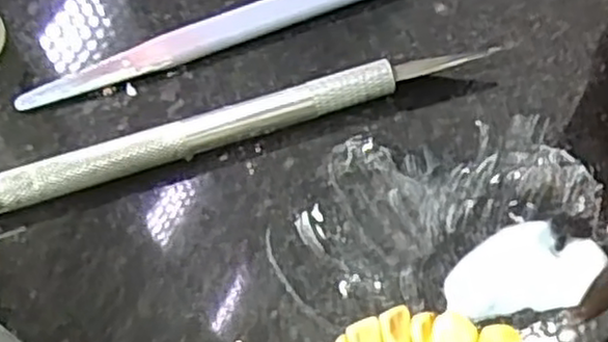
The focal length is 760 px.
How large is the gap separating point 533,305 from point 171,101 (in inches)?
3.76

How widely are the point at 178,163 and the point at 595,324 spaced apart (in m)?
0.094

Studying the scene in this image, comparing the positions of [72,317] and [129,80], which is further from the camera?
[129,80]

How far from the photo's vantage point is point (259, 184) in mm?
167

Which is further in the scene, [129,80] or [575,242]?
[129,80]

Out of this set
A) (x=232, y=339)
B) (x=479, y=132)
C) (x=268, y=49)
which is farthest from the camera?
(x=268, y=49)

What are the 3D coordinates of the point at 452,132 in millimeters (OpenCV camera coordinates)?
(34, -9, 169)

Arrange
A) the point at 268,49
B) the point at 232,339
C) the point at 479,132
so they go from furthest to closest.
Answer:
the point at 268,49, the point at 479,132, the point at 232,339

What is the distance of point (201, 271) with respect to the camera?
0.516 ft

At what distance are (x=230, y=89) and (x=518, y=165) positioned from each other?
7.0cm

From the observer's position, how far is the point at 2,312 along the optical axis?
6.23 inches

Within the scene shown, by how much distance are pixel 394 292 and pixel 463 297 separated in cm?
1.4

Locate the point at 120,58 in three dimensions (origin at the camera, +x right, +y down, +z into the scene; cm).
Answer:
(-4.4, -2.7, 19.0)

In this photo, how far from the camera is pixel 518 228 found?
6.05 inches

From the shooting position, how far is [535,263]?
0.486 feet

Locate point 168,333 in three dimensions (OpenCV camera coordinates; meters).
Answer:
(-0.026, 0.032, 0.151)

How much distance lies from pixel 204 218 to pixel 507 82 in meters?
0.076

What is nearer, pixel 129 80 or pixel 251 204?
pixel 251 204

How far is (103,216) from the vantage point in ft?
0.550

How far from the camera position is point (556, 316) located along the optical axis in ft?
0.464

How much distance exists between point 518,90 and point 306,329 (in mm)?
75

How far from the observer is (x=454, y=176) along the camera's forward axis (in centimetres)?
16.3

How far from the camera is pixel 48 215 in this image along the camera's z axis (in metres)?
0.169
